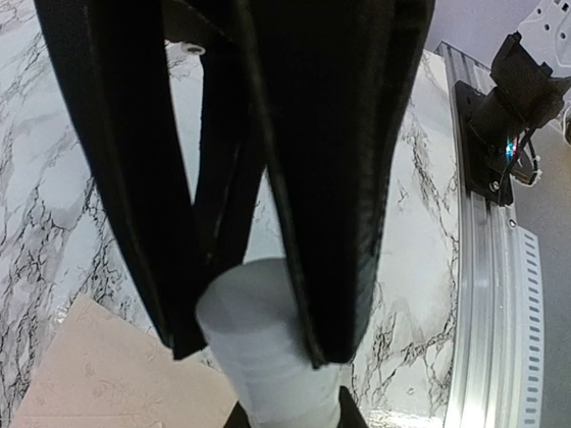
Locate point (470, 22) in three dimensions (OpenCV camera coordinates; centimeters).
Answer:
(30.0, -31.6, 44.9)

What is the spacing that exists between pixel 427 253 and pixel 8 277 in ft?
1.098

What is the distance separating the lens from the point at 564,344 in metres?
0.271

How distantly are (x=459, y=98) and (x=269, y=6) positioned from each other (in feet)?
1.510

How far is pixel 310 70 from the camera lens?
30 mm

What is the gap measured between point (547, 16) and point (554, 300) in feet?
0.969

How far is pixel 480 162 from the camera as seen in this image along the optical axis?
345mm

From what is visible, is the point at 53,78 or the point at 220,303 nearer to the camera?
the point at 220,303

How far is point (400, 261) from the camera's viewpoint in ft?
0.880

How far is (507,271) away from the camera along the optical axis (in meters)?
0.293

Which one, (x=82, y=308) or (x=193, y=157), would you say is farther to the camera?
(x=193, y=157)

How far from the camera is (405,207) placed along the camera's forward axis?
296 mm

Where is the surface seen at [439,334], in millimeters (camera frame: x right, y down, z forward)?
(124, 96, 246)

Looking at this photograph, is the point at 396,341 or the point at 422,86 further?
the point at 422,86

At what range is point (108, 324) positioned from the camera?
196 mm

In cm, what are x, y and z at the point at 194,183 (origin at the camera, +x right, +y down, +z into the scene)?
(-7.0, -2.3, 25.9)

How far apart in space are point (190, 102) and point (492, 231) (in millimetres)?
325

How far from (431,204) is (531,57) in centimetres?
18.4

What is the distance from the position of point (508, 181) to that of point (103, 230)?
412 millimetres

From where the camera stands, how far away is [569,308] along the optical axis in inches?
11.62

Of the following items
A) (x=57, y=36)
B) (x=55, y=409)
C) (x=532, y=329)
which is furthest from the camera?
(x=532, y=329)

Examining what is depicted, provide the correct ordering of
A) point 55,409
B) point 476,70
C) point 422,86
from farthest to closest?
point 476,70 > point 422,86 > point 55,409

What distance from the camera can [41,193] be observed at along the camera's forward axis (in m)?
0.225
